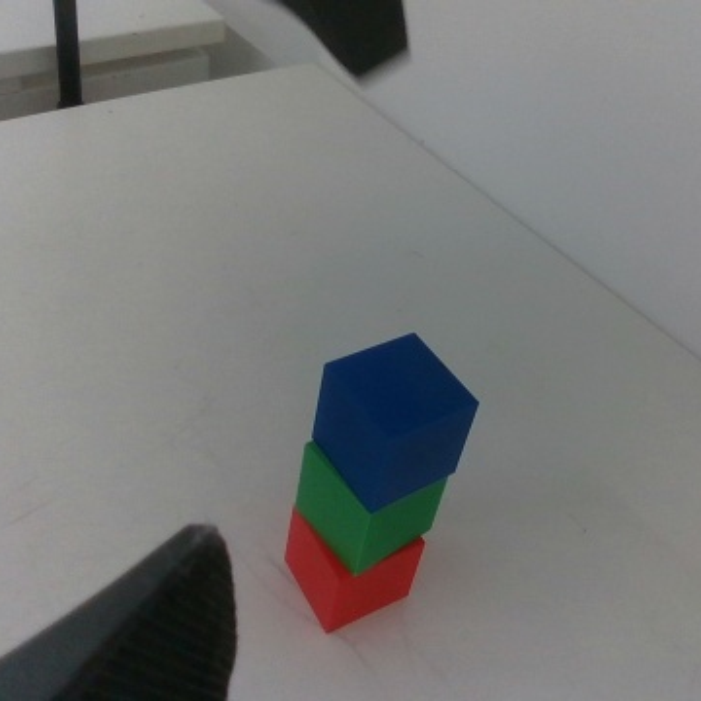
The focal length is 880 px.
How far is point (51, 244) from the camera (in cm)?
60.5
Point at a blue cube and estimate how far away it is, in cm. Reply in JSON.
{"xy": [394, 415], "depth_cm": 36.5}
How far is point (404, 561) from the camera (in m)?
0.45
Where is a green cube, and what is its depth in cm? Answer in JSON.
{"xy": [365, 536], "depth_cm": 40.5}
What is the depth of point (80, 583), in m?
0.45
